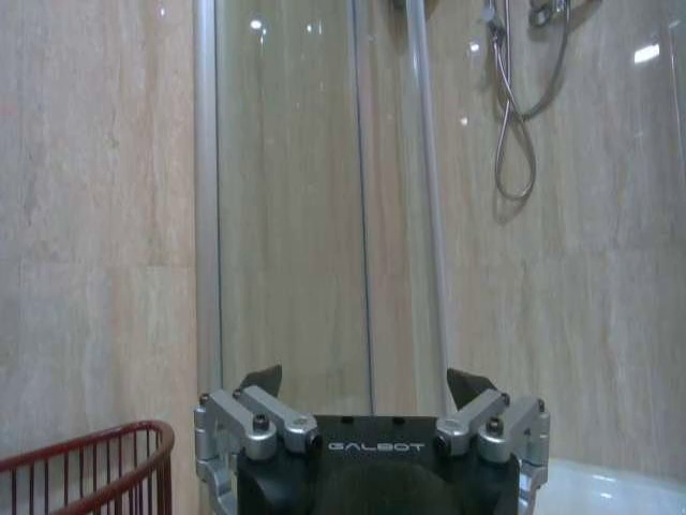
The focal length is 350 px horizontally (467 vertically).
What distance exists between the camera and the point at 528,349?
1055mm

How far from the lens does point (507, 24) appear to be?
3.862 feet

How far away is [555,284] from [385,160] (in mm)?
613

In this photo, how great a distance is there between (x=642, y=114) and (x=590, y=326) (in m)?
0.455

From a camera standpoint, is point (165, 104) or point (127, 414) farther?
point (165, 104)

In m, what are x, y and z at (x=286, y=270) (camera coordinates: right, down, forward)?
(-0.142, 0.014, 0.825)

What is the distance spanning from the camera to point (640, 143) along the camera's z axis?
950 millimetres

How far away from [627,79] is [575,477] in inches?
33.08

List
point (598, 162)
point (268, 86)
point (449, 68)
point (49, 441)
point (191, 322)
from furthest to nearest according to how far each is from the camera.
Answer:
point (449, 68), point (598, 162), point (268, 86), point (191, 322), point (49, 441)

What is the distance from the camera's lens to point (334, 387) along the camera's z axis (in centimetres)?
93.4

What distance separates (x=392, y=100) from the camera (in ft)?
4.367

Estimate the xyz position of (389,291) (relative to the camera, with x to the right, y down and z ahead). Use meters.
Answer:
(0.142, 0.071, 1.187)

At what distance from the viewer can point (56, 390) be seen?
51.0 centimetres

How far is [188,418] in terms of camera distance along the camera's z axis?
2.099 ft

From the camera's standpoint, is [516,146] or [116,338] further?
[516,146]

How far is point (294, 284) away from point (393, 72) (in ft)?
2.780

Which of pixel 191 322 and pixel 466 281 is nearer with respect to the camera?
pixel 191 322

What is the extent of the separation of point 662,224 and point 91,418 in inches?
50.57

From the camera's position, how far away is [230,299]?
0.718m

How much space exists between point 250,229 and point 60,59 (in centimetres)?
37.1

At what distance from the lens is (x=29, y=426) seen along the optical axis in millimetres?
485

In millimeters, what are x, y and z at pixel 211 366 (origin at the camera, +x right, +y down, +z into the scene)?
(-253, 145, 657)

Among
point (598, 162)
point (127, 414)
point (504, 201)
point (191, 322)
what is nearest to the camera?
point (127, 414)
